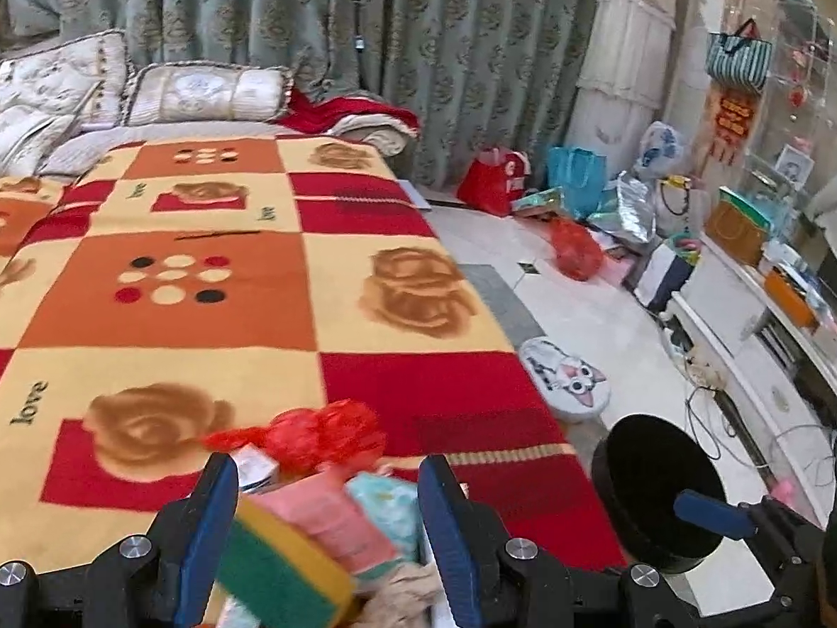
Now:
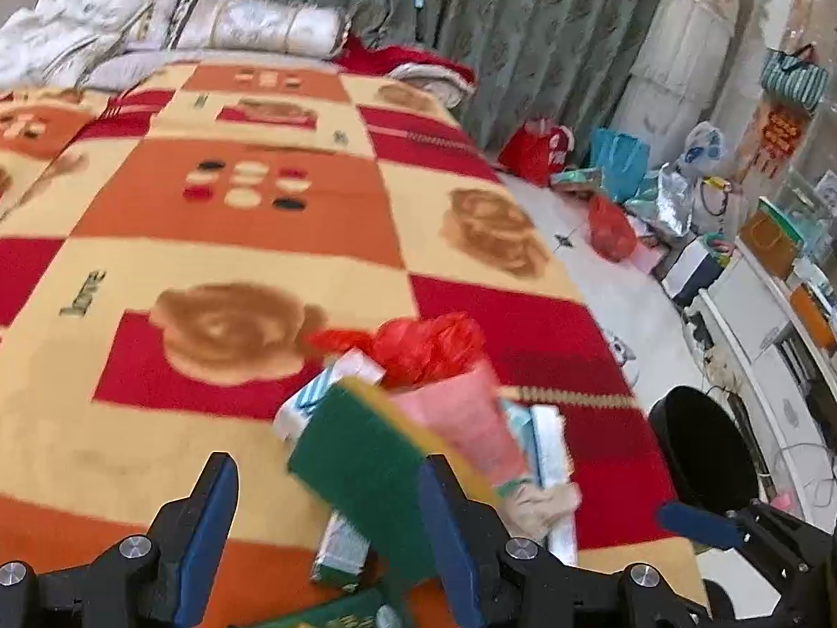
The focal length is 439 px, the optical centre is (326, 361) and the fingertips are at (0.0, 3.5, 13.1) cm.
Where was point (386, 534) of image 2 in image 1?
[274, 612]
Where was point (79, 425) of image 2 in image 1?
[29, 523]
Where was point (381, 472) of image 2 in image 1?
[262, 562]
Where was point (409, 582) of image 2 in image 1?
out of view
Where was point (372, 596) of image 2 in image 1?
out of view
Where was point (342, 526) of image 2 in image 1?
[236, 606]
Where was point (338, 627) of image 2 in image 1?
out of view
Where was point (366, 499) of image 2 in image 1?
[253, 585]
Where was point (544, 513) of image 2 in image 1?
[418, 591]
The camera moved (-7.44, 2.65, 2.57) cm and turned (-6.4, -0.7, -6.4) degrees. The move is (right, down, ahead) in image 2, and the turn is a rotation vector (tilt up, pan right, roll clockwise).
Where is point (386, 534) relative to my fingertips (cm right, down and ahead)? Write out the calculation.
In image 1: (274, 612)
Lens distortion: too large to triangulate
Depth by eye ~ 20.3 cm
Right of the camera ~ 2.9 cm
Down from the camera ~ 8.5 cm
Offset = (right, down, depth) - fingertips = (2.9, 8.5, 20.3) - (0.0, 3.5, 13.1) = (2.9, 5.0, 7.2) cm
If I closed now, would that point be between the fingertips? no
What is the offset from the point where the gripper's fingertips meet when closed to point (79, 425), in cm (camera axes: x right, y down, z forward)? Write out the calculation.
In image 1: (29, 523)
Lens distortion: too large to triangulate
Depth by eye ~ 25.0 cm
Right of the camera ~ -16.0 cm
Down from the camera ~ 4.1 cm
Offset = (right, down, depth) - fingertips = (-16.0, 4.1, 25.0) - (0.0, 3.5, 13.1) = (-16.0, 0.6, 11.9) cm
If I closed now, would that point be between the fingertips? no
